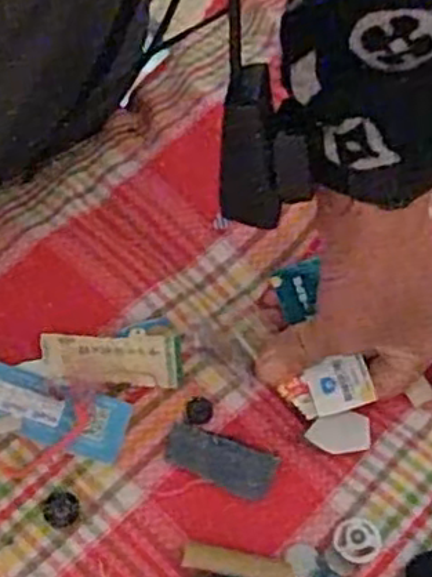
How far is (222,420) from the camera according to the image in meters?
0.434

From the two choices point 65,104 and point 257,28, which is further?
point 257,28

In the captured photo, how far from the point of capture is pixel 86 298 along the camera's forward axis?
0.444 m

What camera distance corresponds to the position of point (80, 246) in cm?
46.3

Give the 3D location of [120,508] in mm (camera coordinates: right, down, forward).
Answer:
(-48, 112, 397)

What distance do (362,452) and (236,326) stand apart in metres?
0.099

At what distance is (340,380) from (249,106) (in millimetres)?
166

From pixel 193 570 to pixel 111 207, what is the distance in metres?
0.216

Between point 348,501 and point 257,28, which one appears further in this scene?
point 257,28

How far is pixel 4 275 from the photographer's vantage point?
45.5 cm

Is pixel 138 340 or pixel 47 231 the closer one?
pixel 138 340

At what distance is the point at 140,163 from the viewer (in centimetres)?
49.8

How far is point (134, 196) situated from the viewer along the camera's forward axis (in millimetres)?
484

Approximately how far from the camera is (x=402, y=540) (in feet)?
1.362

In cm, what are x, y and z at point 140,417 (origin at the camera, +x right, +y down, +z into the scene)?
(-4.0, 6.8, 41.8)

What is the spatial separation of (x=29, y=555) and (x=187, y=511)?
8.2 cm

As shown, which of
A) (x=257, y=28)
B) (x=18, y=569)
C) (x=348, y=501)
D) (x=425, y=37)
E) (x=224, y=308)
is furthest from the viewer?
(x=257, y=28)

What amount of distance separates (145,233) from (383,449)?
181mm

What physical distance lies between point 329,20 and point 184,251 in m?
0.175

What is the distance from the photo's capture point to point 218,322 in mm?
465

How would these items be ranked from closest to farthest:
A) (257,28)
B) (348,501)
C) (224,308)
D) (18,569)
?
(18,569), (348,501), (224,308), (257,28)

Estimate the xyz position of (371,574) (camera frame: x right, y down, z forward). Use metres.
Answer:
(0.080, 0.146, 0.405)

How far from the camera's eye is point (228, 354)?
458 millimetres
